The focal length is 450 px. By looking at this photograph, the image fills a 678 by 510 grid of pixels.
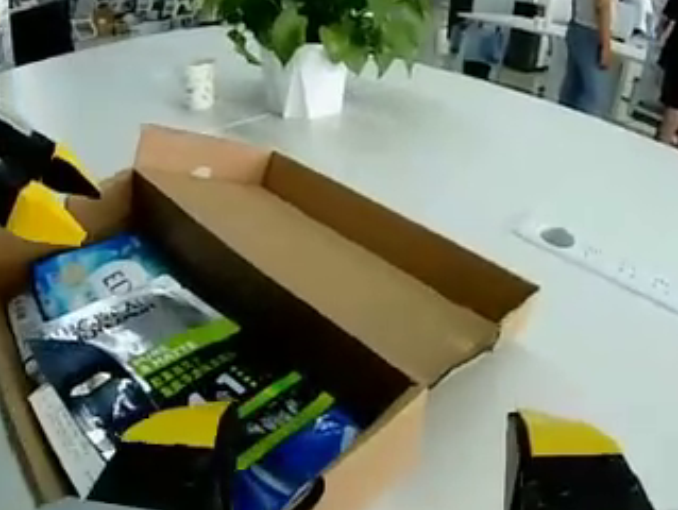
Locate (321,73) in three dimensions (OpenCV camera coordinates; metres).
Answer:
(-0.029, -0.285, 0.666)

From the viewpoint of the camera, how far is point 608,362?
12.03 inches

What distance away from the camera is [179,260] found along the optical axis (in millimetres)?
321

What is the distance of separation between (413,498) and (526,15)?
544.6cm

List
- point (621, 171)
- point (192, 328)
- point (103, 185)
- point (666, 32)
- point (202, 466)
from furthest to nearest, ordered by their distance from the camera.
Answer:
1. point (666, 32)
2. point (621, 171)
3. point (103, 185)
4. point (192, 328)
5. point (202, 466)

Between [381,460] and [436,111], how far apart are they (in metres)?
0.72

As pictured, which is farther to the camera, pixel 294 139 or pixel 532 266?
pixel 294 139

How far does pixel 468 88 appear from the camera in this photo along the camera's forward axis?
0.96 m

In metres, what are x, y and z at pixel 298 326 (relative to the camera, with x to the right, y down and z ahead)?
(-0.021, 0.038, 0.236)

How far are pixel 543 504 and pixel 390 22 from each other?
2.106ft

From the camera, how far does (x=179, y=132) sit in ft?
1.20

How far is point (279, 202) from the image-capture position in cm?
42.4

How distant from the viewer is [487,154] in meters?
0.63

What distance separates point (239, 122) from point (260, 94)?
163 millimetres

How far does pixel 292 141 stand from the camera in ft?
2.08

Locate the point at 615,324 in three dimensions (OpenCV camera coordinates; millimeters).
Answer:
(241, 68, 341)

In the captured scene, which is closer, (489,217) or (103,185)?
(103,185)

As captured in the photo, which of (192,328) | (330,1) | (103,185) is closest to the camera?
(192,328)

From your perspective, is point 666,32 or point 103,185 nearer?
point 103,185

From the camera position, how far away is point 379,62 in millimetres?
666

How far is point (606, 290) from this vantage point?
1.245ft

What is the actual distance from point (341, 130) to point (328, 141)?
0.153ft

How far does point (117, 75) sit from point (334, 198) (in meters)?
0.89
